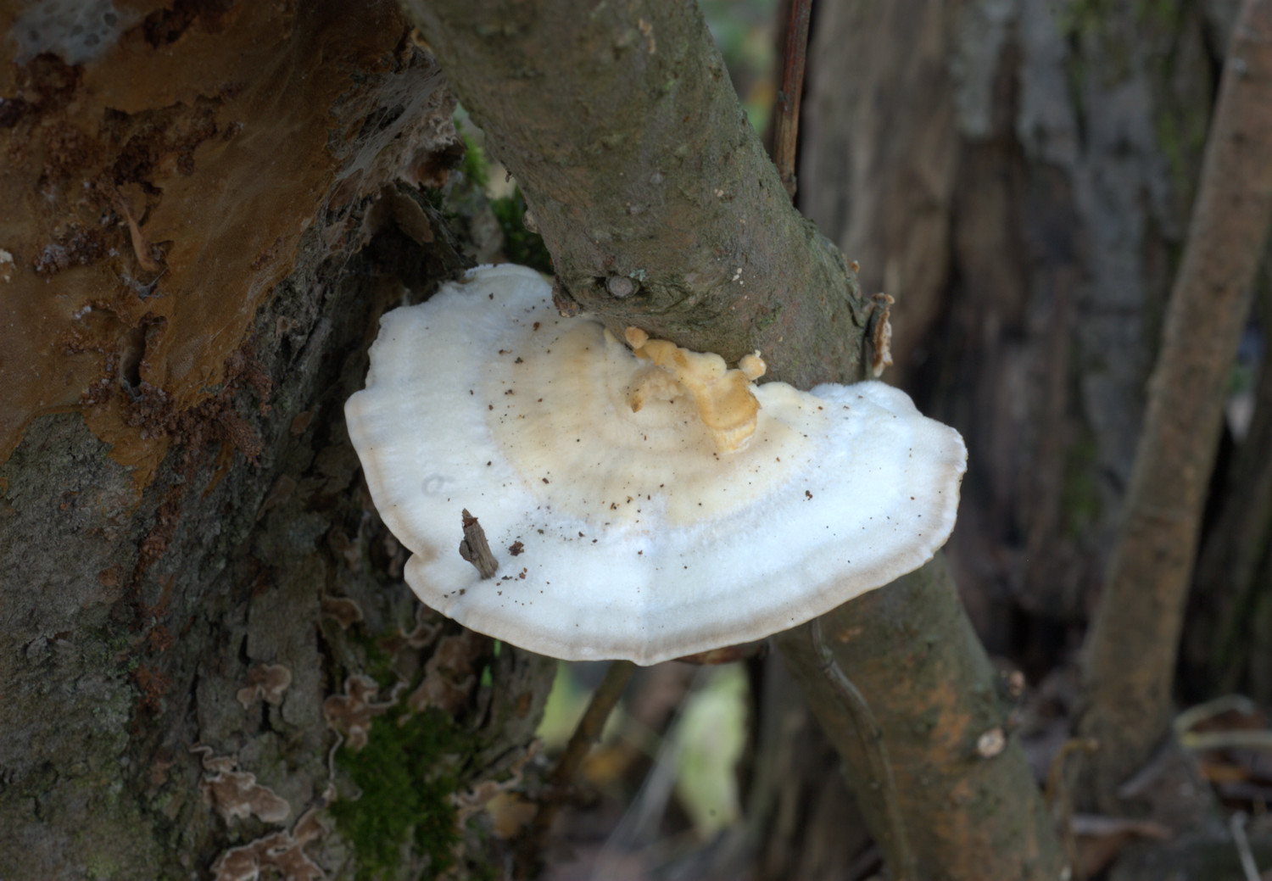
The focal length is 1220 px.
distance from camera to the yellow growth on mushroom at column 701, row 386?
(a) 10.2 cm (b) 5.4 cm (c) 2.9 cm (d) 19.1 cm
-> d
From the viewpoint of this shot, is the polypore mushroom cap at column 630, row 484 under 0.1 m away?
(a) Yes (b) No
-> b
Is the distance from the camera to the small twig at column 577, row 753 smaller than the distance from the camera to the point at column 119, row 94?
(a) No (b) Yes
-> a
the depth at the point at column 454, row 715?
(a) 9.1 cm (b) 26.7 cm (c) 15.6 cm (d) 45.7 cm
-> b
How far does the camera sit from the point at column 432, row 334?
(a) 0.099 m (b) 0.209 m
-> b
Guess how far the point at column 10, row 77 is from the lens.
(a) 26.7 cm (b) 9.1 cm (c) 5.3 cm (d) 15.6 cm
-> d
